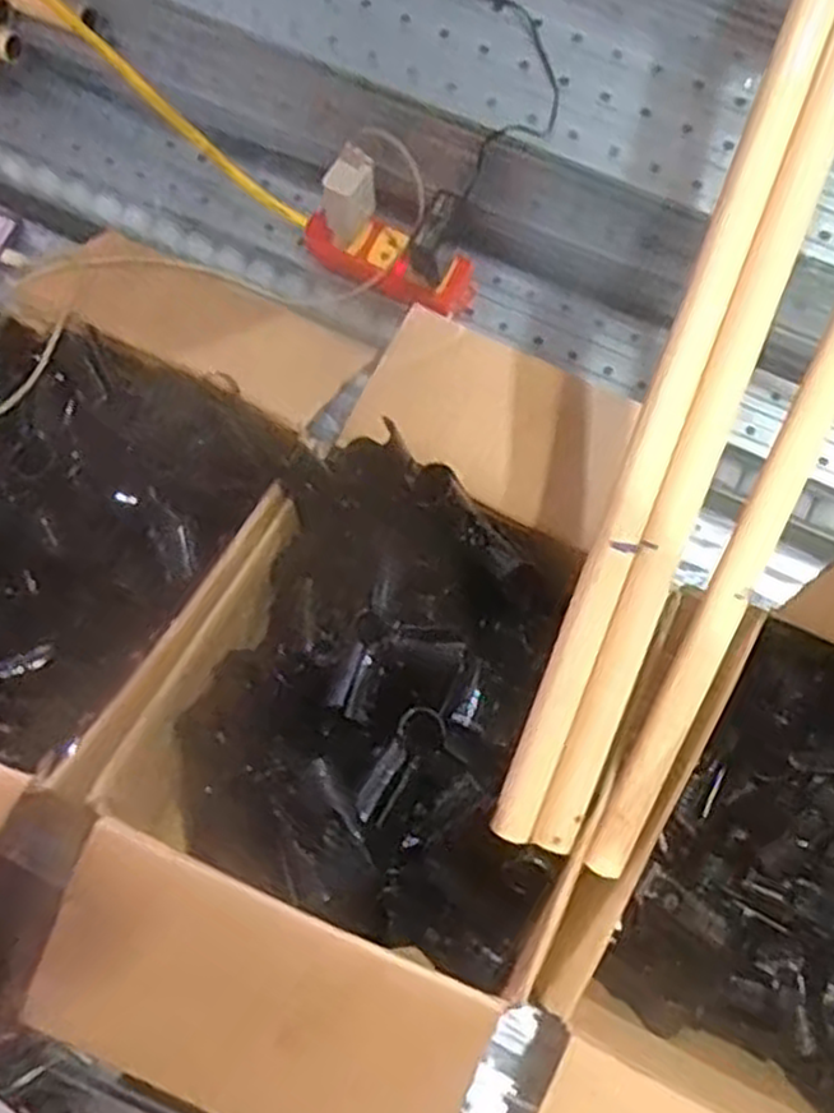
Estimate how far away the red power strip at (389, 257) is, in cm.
87.5
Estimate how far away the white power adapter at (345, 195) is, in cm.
82.1
